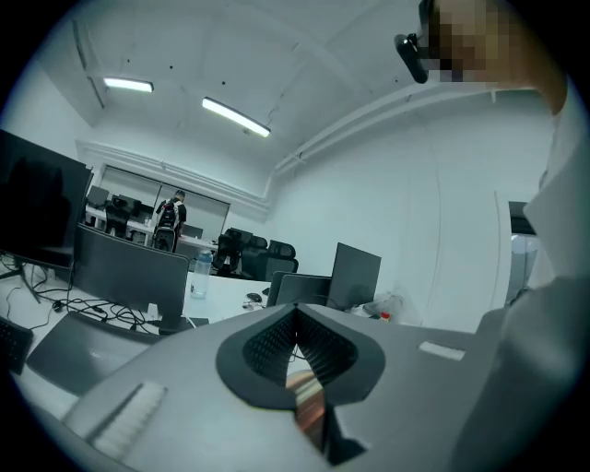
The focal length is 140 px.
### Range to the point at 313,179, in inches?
Approx. 96.0in.

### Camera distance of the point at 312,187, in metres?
Approx. 2.412m.

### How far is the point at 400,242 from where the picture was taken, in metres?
Approx. 1.110m.

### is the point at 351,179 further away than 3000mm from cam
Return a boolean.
False

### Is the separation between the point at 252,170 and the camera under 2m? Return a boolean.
False

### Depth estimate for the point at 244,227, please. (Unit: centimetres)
Approx. 336.6cm.

